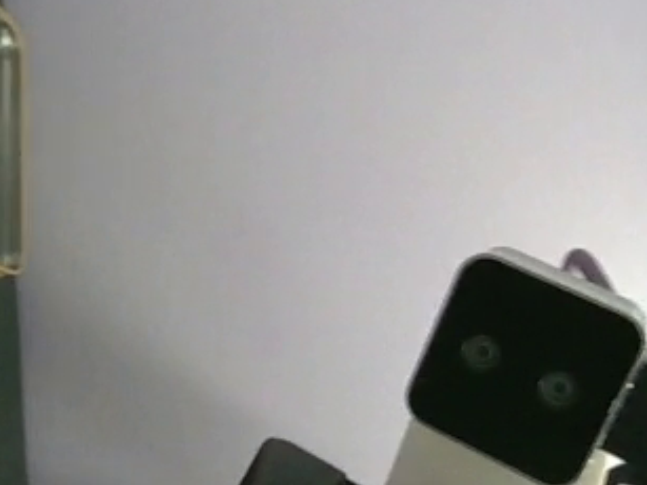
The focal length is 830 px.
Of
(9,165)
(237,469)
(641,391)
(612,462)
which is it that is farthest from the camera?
(237,469)

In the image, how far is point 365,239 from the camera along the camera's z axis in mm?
775

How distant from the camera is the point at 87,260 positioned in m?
0.77

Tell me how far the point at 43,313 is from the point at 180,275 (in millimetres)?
133

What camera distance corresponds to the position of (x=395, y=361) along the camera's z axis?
76.7 centimetres

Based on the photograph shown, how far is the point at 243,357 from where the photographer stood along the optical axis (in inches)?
30.24

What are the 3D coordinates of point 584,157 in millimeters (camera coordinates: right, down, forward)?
(243, -78, 777)

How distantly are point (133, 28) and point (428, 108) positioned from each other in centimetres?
28.7

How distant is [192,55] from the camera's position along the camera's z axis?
0.79 metres

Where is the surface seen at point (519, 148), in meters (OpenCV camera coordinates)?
(0.182, -0.086, 0.778)

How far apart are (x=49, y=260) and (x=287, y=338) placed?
0.23m

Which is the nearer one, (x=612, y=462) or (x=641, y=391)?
(x=641, y=391)

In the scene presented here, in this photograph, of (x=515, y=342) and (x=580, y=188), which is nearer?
(x=515, y=342)

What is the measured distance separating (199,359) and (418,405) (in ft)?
1.98

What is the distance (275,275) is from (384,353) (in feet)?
0.41

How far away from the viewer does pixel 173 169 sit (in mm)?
780

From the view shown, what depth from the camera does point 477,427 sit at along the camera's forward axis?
0.18m

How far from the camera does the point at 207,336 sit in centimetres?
76.9

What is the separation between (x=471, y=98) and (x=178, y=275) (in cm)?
31.9

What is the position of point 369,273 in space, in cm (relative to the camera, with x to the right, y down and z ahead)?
(4.3, 2.9, 77.2)

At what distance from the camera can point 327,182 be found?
77.9cm

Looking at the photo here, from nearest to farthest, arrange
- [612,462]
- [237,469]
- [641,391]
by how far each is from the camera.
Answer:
[641,391] < [612,462] < [237,469]

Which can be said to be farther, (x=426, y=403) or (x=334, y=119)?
(x=334, y=119)
